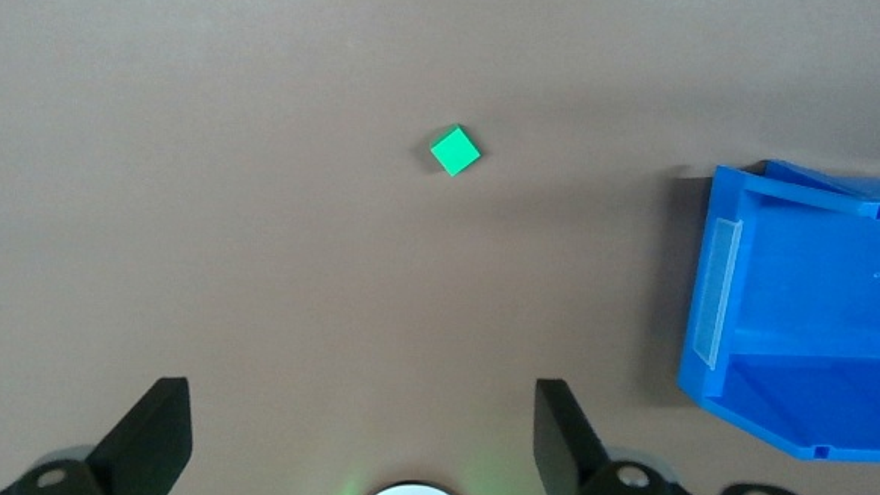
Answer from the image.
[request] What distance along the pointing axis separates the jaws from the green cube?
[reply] 40.8 centimetres
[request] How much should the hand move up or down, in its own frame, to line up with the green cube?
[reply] 7.0 centimetres up
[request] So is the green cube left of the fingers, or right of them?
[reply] Right
